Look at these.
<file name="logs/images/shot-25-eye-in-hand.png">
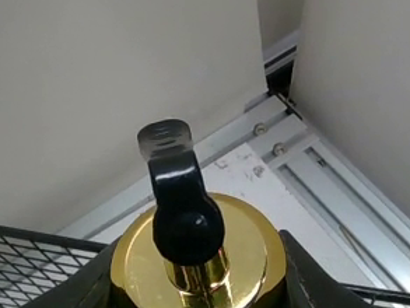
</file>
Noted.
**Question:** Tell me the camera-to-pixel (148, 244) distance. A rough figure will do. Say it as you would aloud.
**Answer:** twelve centimetres

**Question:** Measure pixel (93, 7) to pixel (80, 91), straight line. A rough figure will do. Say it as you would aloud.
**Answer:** seven centimetres

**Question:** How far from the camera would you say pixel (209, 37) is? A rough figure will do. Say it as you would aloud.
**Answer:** forty-five centimetres

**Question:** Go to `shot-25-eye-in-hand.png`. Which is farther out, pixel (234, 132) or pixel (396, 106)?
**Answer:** pixel (234, 132)

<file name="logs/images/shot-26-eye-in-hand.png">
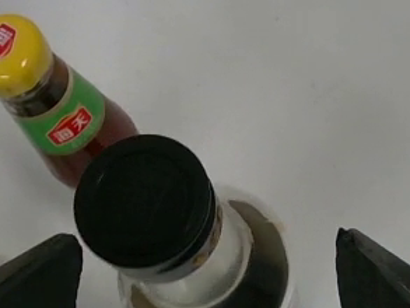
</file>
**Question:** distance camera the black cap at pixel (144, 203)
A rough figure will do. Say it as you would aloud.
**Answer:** twelve centimetres

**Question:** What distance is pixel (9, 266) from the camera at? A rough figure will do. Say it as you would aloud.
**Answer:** twelve centimetres

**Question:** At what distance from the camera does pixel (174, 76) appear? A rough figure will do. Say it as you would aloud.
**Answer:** forty-two centimetres

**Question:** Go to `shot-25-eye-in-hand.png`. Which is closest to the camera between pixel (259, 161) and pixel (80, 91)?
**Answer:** pixel (80, 91)

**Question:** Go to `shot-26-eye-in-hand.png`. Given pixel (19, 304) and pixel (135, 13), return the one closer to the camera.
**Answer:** pixel (19, 304)

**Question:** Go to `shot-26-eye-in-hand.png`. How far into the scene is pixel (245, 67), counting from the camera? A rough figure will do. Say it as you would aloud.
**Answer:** forty-two centimetres

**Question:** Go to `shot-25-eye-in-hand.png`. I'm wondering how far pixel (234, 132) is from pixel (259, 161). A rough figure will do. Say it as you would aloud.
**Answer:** five centimetres

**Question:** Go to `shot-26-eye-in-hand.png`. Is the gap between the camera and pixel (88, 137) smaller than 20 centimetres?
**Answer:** no

